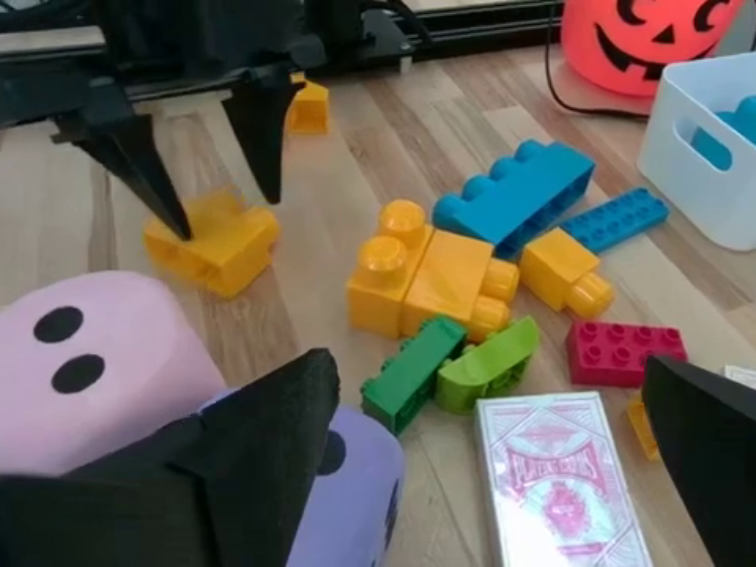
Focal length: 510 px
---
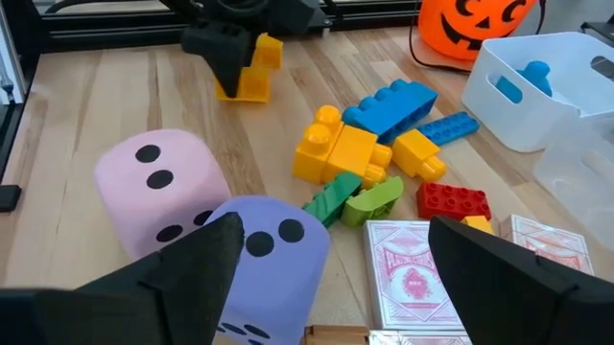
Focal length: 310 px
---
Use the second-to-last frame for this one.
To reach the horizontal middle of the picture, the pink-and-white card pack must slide left.
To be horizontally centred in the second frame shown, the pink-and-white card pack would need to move left.
